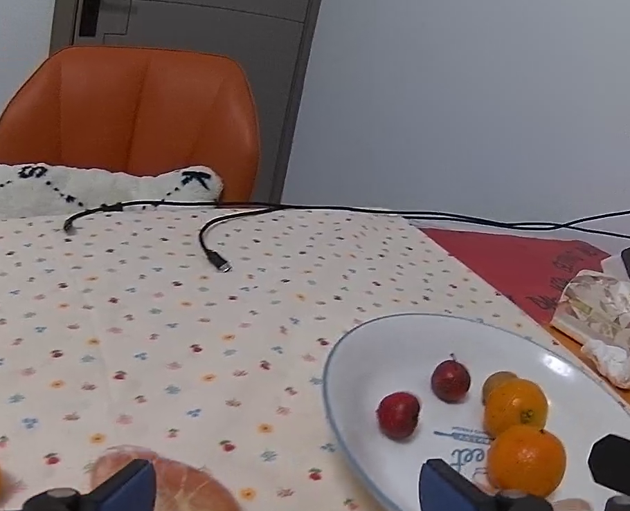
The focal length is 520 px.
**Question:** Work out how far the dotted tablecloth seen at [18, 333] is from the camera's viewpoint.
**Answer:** 28.7 cm

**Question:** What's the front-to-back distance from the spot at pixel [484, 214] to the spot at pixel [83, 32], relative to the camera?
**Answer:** 25.0 cm

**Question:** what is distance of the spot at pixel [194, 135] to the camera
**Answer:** 87.3 cm

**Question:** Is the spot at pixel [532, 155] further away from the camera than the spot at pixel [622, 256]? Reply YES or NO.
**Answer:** YES

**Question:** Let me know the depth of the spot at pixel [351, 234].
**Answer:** 56.0 cm

